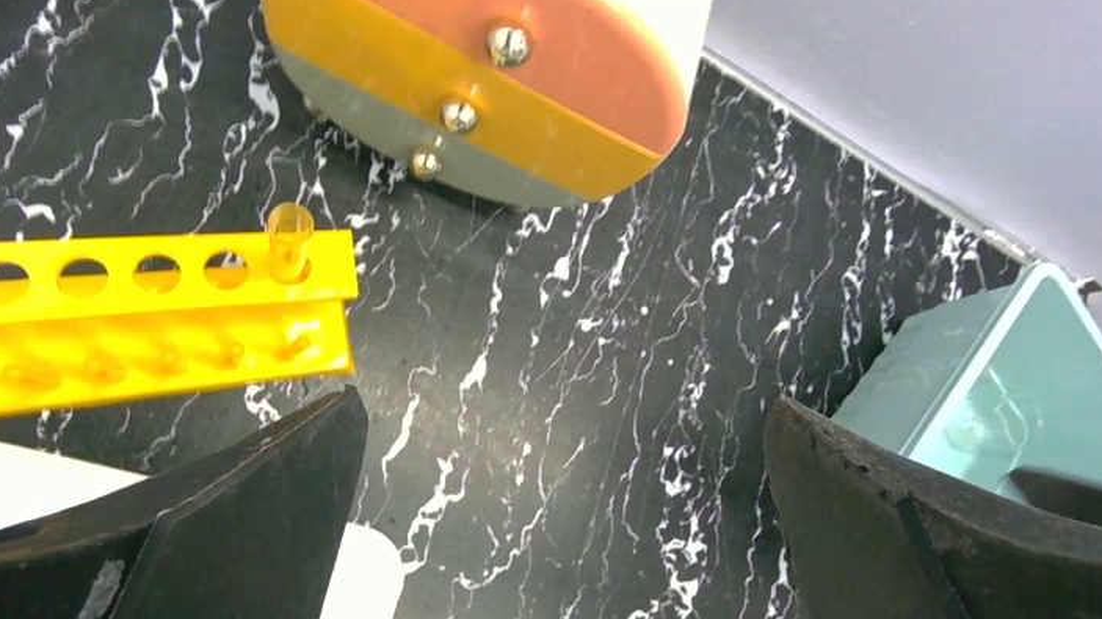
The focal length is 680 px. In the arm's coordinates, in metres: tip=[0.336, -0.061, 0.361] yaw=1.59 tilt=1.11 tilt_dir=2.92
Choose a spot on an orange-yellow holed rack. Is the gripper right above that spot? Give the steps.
Orange-yellow holed rack: pixel (72, 323)
Going straight down, the gripper lands at: (344, 434)
Offset right in the image ≈ -0.150 m
Offset up in the image ≈ 0.055 m
Image right, in the arm's axes = (cos(yaw), sin(yaw)) = (cos(1.59), sin(1.59)) = (-0.019, 1.000)
Image up, in the arm's axes = (-sin(yaw), cos(yaw)) = (-1.000, -0.019)
Move = offset right × image right + offset up × image up = -0.150 × (-0.019, 1.000) + 0.055 × (-1.000, -0.019) = (-0.052, -0.151) m
Target = tip + move = (0.336, -0.061) + (-0.052, -0.151) = (0.284, -0.212) m
Length of the move = √((-0.052)² + (-0.151)²) = 0.160 m
Lined up (within 0.02 m)? 0.160 ≥ 0.02, so no
